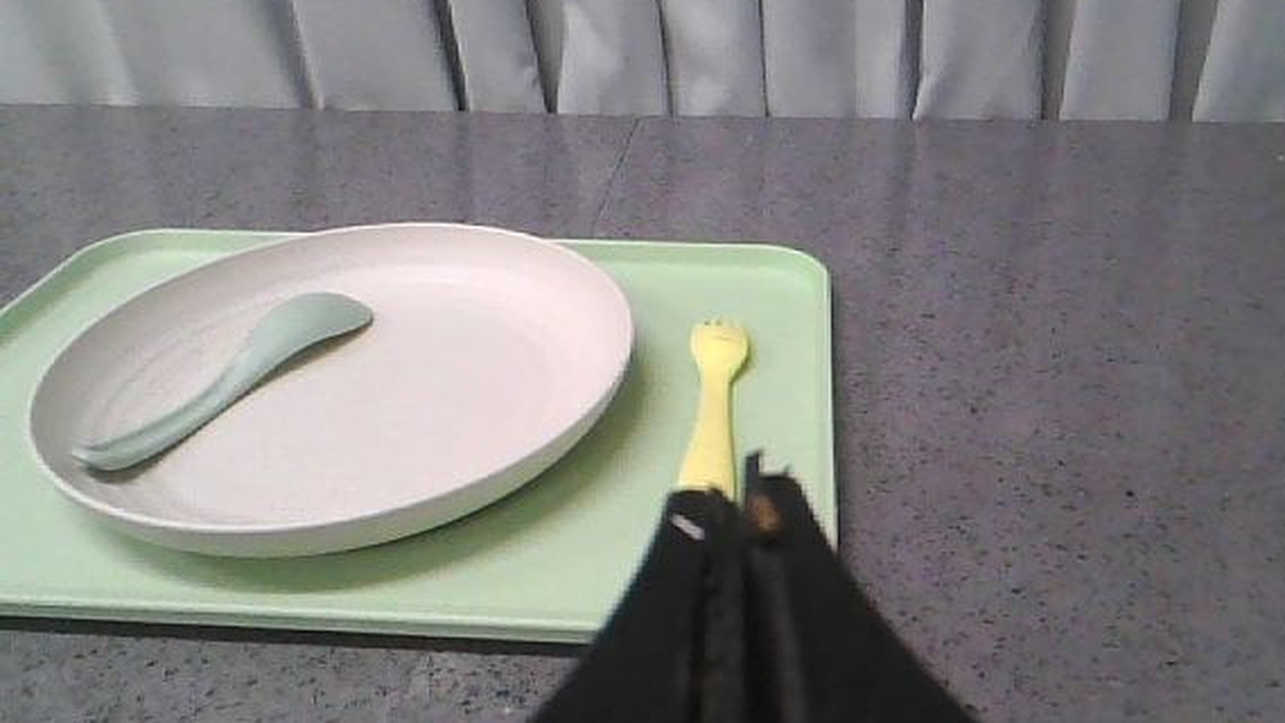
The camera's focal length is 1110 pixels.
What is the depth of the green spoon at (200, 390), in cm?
46.7
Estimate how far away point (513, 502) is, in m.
0.40
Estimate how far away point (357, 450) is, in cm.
42.6
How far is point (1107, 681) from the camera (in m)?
0.33
